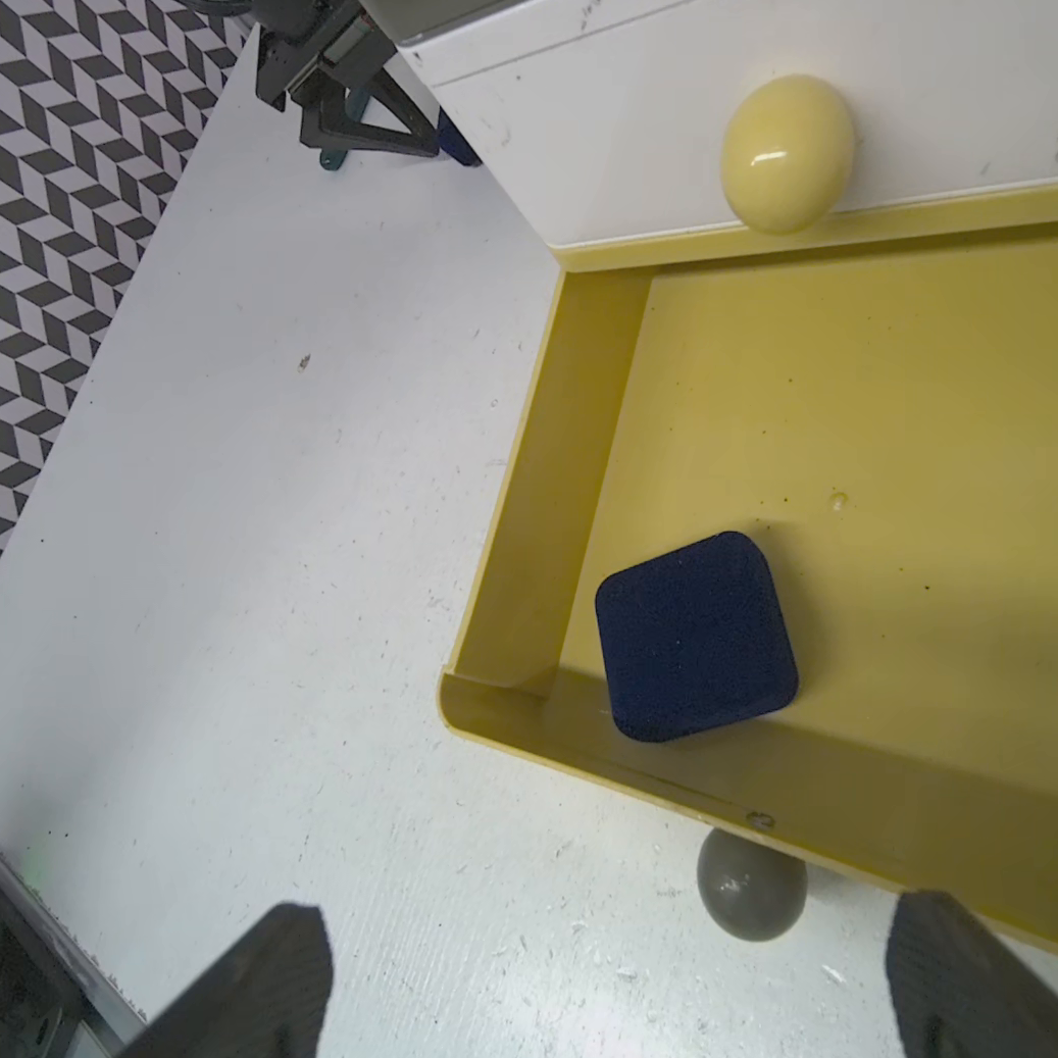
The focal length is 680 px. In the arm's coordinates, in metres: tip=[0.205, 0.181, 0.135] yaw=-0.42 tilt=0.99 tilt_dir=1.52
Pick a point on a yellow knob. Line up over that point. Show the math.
Yellow knob: pixel (789, 136)
Spot straight below the gripper: (771, 903)
Gap right in the image ≈ 0.041 m
Gap up in the image ≈ 0.136 m
Image right, in the arm's axes = (cos(yaw), sin(yaw)) = (cos(-0.42), sin(-0.42)) = (0.913, -0.408)
Image up, in the arm's axes = (-sin(yaw), cos(yaw)) = (0.408, 0.913)
Move = gap right × image right + gap up × image up = 0.041 × (0.913, -0.408) + 0.136 × (0.408, 0.913) = (0.093, 0.107) m
Goal = tip + move = (0.205, 0.181) + (0.093, 0.107) = (0.298, 0.288) m
Length of the move = √(0.093² + 0.107²) = 0.142 m
Lined up before moving (within 0.02 m)? 0.142 ≥ 0.02, so no
